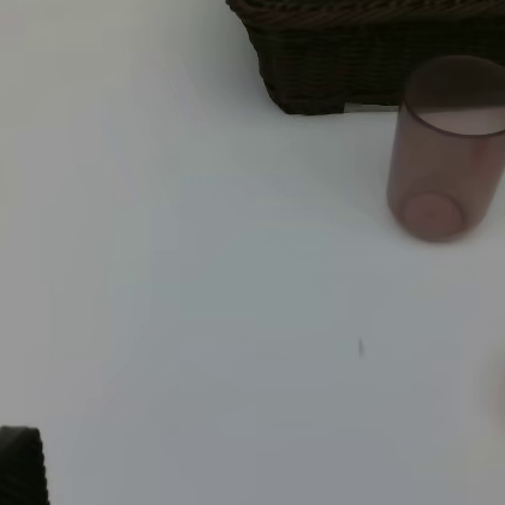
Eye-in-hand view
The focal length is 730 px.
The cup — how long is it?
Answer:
0.116 m.
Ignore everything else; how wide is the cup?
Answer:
0.065 m.
